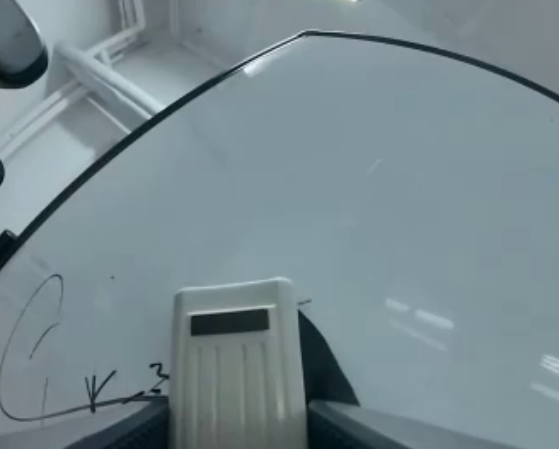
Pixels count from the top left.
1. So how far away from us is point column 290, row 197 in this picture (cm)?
18.0
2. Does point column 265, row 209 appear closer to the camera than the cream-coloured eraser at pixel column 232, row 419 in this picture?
no
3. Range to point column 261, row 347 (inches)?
3.5
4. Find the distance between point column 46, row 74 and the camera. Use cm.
184.1
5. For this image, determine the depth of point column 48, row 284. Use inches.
6.4
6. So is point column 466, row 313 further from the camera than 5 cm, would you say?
yes
